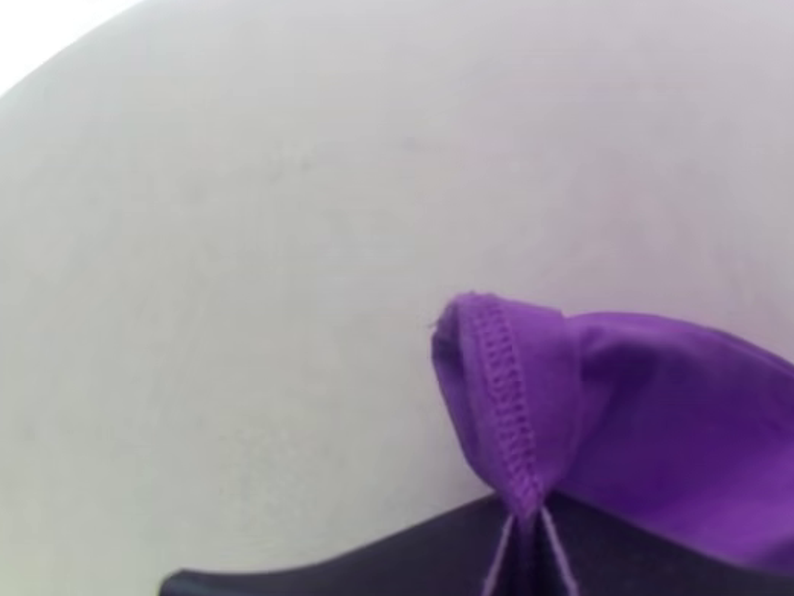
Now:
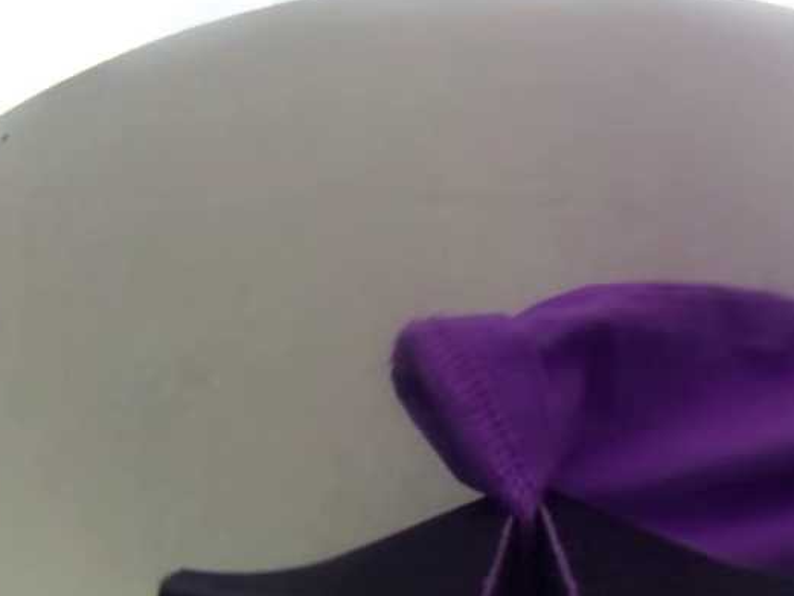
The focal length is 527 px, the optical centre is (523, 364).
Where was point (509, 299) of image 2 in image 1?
[274, 289]
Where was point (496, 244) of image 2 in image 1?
[257, 229]
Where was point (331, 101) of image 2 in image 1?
[111, 121]
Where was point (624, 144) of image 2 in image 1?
[407, 71]
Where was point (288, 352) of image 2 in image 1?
[86, 395]
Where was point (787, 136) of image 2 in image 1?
[634, 16]
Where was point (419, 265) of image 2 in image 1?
[185, 274]
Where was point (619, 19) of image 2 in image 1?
out of view
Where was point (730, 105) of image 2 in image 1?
out of view
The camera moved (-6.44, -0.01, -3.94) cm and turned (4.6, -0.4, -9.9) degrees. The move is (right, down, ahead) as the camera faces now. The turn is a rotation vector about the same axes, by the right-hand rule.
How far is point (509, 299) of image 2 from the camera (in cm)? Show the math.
Same point in image 1: (274, 289)
Lens distortion: too large to triangulate
Depth by eye ≈ 18.5 cm
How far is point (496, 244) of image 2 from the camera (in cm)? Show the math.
Same point in image 1: (257, 229)
Lens distortion: too large to triangulate
Depth by eye ≈ 18.9 cm
